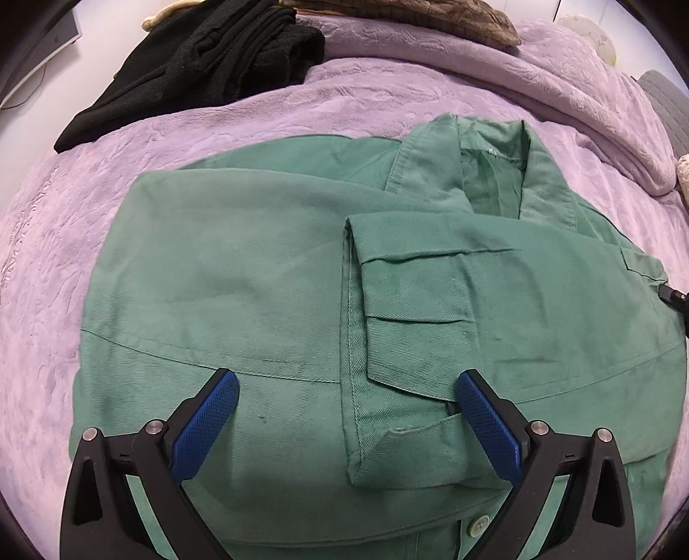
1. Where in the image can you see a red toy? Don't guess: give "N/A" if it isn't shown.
N/A
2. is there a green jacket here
Yes
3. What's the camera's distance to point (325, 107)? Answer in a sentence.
The photo places point (325, 107) at a depth of 8 inches.
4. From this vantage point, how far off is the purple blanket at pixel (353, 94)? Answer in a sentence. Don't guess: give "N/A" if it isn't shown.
From where the picture was taken, the purple blanket at pixel (353, 94) is about 8 inches away.
